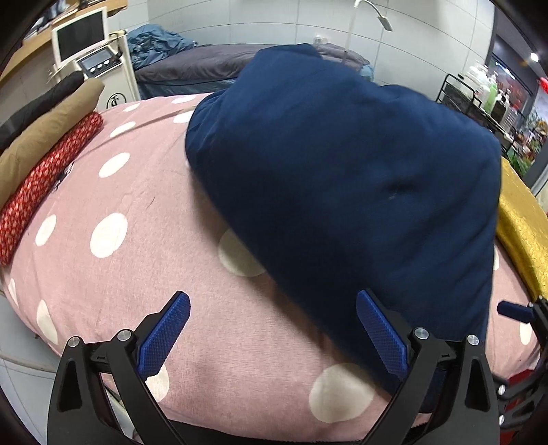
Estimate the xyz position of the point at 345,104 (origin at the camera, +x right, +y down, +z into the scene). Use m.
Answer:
(0.050, -0.088, 0.122)

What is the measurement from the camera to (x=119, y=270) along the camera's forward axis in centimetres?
21.4

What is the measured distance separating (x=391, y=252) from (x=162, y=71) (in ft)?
5.27

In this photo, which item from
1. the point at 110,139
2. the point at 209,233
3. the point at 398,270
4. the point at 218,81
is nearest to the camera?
the point at 398,270

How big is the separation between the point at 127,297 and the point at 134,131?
424mm

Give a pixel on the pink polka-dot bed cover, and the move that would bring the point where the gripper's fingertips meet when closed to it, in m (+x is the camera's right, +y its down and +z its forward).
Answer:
[120, 274], offset (-0.195, 0.021, 0.080)

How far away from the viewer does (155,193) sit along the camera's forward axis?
0.28 meters

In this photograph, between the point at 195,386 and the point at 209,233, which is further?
the point at 209,233

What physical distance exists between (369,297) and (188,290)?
7.26 inches

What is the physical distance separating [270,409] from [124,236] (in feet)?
0.91

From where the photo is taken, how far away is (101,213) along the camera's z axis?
0.853 feet

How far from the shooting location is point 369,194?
0.12 metres

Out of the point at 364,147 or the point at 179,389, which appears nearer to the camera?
the point at 364,147

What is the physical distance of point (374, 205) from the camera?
12.2 cm

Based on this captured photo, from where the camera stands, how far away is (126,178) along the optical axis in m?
0.30

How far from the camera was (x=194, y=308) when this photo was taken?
20.0 centimetres

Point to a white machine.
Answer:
[89,51]

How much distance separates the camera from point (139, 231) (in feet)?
0.81

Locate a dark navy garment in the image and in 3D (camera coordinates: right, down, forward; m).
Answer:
(343, 178), at (0.045, -0.034, 0.129)

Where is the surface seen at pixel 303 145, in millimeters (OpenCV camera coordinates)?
(20, -59, 136)
